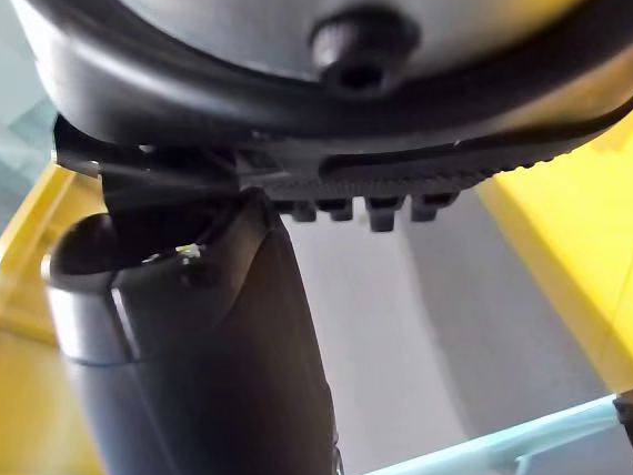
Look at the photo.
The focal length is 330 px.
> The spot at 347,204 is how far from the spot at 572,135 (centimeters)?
5.4 centimeters
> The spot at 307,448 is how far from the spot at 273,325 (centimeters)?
3.0 centimeters
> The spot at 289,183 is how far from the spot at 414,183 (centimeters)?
3.1 centimeters
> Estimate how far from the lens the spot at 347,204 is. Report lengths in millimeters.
97 millimeters
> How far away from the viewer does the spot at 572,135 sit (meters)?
0.067 meters
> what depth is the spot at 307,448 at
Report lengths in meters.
0.071 meters
